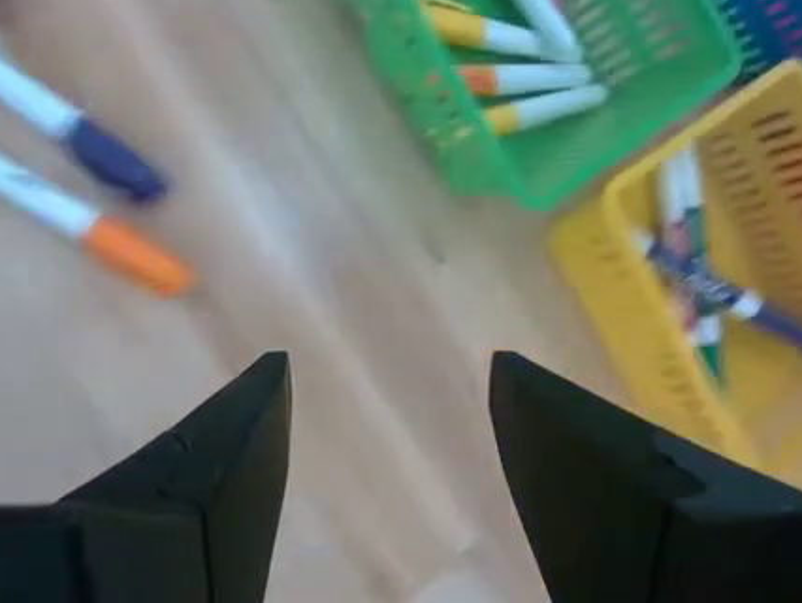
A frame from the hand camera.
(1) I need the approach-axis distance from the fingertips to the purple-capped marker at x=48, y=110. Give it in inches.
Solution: About 4.3 inches
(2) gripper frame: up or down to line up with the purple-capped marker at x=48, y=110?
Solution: Up
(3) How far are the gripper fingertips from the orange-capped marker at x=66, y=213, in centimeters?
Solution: About 13.6 centimeters
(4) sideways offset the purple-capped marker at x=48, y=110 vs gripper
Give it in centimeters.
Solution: 10.4 centimeters to the left
